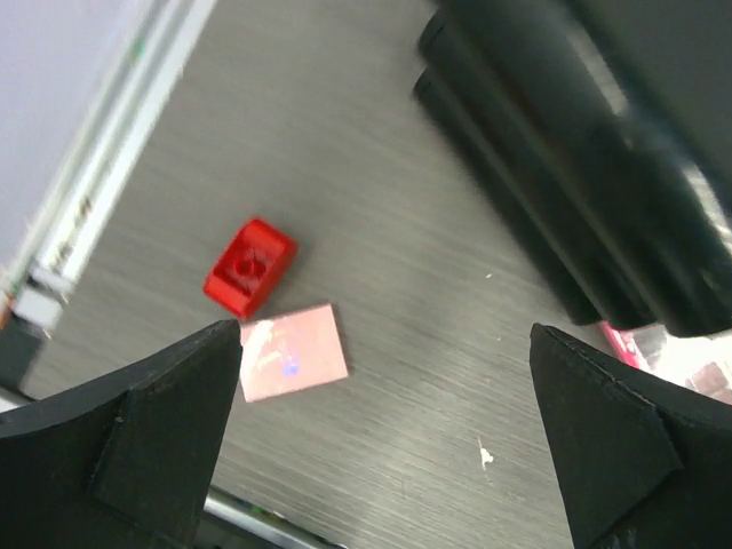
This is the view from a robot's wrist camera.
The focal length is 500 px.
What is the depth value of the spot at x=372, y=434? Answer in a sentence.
The range from the camera to the spot at x=372, y=434 is 34.9 cm.
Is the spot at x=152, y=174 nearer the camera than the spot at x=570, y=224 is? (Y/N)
N
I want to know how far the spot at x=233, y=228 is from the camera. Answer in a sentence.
The photo places the spot at x=233, y=228 at a depth of 36.3 cm.
